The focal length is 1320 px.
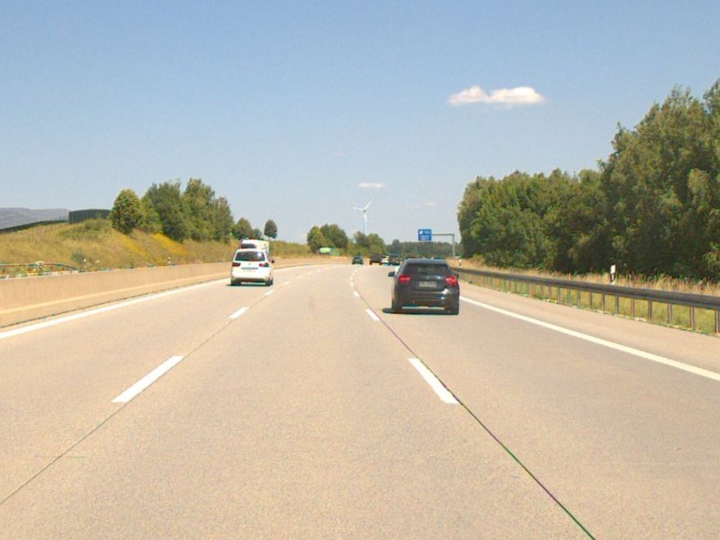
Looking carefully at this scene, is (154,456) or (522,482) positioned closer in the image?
(522,482)

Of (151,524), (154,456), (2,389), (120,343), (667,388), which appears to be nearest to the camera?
(151,524)

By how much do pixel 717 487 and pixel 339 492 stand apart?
2551 mm

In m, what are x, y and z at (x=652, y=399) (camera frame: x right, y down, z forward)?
(3.15, 1.33, 14.29)

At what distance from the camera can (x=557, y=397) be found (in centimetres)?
1443

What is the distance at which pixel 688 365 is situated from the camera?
19.1m

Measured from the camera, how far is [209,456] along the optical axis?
990cm

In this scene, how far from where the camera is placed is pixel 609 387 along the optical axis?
15520mm

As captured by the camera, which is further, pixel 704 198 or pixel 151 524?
pixel 704 198

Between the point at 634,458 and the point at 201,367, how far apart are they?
27.7 feet

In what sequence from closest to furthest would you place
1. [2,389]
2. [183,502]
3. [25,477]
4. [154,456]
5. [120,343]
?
[183,502], [25,477], [154,456], [2,389], [120,343]

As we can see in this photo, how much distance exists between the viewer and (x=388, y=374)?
1692 centimetres

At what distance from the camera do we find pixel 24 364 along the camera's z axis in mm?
17736

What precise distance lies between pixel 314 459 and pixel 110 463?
1.50 metres

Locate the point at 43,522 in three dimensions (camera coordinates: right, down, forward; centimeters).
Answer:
(-179, 136, 749)

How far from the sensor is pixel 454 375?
55.3 ft

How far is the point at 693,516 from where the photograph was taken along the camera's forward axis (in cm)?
788

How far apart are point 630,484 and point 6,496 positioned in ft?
13.4

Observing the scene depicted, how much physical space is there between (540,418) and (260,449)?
3.32 metres

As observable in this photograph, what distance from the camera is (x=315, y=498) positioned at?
8.25 meters

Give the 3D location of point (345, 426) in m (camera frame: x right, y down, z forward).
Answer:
(-0.13, 1.32, 11.72)

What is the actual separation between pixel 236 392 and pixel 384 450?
436cm

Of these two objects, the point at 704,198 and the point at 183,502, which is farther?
the point at 704,198
